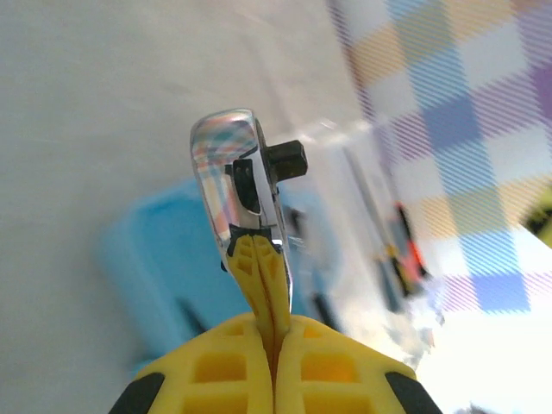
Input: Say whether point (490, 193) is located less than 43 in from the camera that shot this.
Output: yep
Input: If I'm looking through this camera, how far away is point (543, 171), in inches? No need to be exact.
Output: The range from the camera to point (543, 171) is 22 in.
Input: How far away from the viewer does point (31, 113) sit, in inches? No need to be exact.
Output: The depth of point (31, 113) is 9 in.
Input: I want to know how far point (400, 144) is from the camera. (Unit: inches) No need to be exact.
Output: The distance between the lens and point (400, 144) is 27 in.
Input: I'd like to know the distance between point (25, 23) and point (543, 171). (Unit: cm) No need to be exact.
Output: In the real scene, point (25, 23) and point (543, 171) are separated by 72 cm, point to point.
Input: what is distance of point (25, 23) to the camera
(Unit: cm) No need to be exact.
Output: The camera sees point (25, 23) at a depth of 25 cm.
